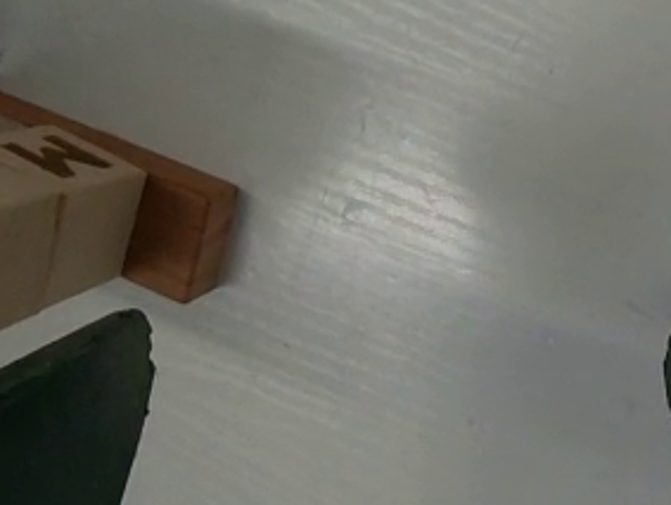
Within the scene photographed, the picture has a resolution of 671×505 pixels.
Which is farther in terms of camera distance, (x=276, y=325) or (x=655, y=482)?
(x=276, y=325)

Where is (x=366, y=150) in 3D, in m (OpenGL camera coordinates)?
(0.008, 0.024, -0.221)

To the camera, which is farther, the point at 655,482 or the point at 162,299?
the point at 162,299

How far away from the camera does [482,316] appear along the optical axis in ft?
0.72

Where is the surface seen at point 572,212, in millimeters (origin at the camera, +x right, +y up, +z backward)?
(53, 9, -203)

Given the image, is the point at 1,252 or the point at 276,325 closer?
the point at 1,252

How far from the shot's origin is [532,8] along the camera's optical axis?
0.644ft

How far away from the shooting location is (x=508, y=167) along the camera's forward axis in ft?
0.68

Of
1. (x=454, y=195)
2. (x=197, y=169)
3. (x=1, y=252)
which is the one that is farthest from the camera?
(x=197, y=169)

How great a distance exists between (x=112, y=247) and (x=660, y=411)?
5.25 inches

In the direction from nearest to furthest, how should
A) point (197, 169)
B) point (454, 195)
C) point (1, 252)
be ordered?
point (1, 252)
point (454, 195)
point (197, 169)

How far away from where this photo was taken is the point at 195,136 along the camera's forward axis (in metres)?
0.24

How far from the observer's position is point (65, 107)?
25.4 centimetres

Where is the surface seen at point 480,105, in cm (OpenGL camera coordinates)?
(3.3, 3.3, -20.7)

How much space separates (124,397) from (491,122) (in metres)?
0.10

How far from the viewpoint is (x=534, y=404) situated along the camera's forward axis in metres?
0.22

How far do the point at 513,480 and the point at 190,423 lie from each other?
0.09 m

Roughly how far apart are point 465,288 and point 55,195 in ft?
0.30

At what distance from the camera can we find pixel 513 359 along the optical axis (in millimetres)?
218

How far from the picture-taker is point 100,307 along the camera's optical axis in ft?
0.87

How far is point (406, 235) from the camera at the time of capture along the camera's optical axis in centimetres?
22.2

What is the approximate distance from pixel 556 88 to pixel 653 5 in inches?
1.05

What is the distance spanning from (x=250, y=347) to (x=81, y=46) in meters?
0.09
